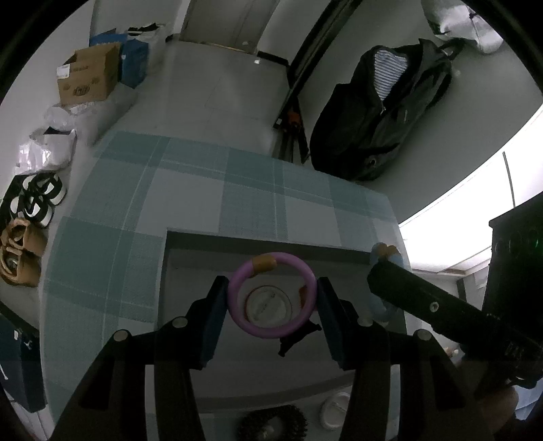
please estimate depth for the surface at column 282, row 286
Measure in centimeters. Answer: 18 centimeters
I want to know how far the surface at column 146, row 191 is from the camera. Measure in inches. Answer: 7 inches
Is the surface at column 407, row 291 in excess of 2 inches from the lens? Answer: yes
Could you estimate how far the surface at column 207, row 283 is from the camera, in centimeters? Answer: 16 centimeters
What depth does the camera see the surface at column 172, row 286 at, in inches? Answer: 6 inches
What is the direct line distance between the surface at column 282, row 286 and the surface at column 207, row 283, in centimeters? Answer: 7 centimeters
